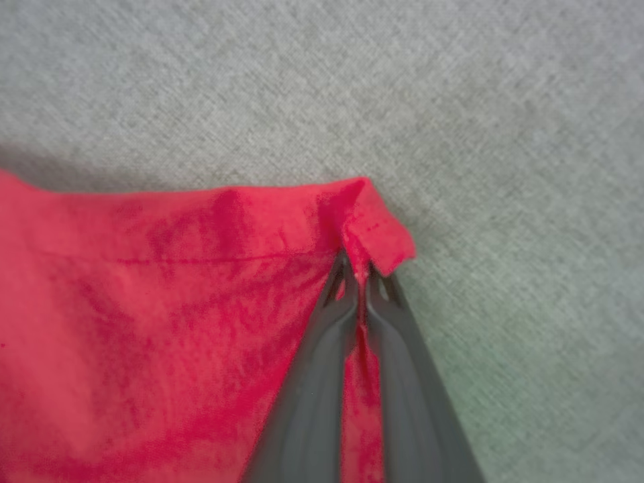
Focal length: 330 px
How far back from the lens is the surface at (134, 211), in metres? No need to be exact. 0.09 metres.
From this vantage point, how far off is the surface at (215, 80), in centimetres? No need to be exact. 9 centimetres.
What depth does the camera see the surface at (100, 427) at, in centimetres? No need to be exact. 10 centimetres.
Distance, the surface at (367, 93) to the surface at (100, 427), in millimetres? 123 millimetres.
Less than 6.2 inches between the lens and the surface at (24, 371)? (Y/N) Y.
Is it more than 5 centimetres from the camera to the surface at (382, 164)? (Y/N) Y.
